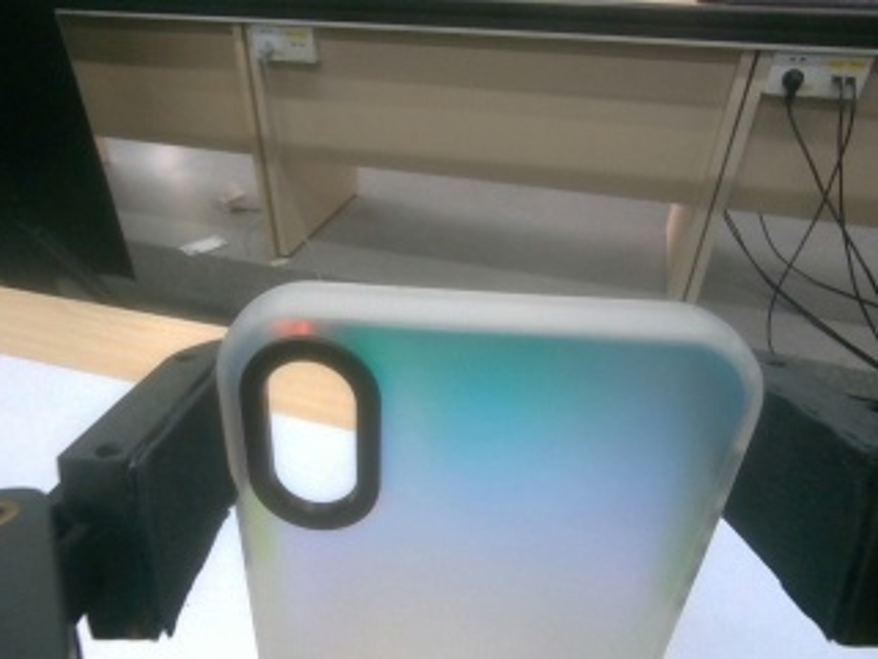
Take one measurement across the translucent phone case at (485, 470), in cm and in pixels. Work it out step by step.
Actual size ~ 6.8 cm
Opposite edges: (234, 470), (736, 470)
Size in the image = 736 - 234 = 502 px
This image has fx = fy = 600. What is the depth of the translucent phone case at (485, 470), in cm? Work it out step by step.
Distance = focal length * actual size / size in the image = 600 * 6.8 / 502 = 8.1 cm
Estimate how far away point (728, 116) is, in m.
1.327
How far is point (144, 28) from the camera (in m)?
1.589
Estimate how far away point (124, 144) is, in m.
2.790
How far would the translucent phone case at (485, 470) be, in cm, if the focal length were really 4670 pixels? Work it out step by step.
Distance = focal length * actual size / size in the image = 4670 * 6.8 / 502 = 63.3 cm
